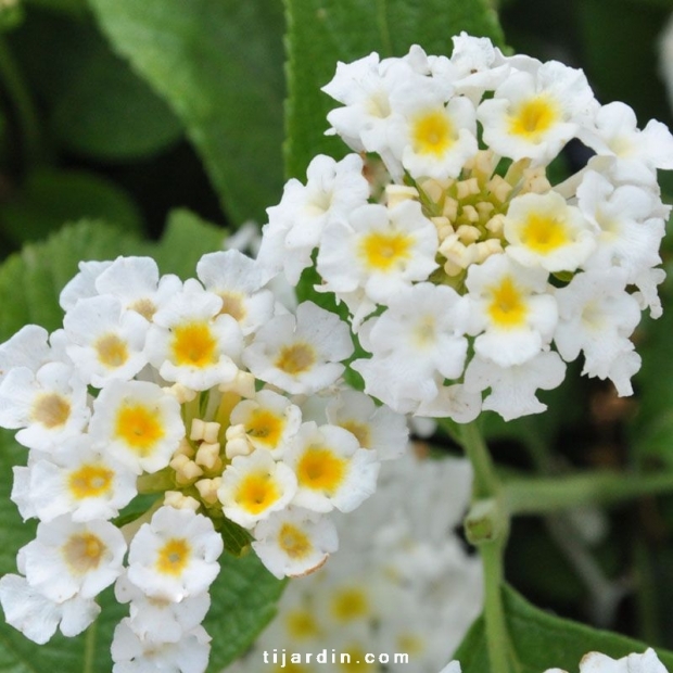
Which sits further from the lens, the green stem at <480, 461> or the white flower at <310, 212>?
green stem

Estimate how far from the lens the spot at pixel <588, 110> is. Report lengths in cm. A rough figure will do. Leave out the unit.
14

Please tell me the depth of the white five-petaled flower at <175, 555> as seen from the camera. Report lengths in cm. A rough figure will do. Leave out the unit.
13

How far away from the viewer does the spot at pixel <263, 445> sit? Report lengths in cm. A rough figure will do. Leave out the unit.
14

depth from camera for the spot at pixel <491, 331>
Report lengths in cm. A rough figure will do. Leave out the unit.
13

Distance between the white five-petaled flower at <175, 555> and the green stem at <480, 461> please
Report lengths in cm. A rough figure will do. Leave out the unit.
4

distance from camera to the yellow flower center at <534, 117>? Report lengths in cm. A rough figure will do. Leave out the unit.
14

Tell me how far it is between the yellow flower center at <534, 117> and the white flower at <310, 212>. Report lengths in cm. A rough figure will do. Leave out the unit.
2

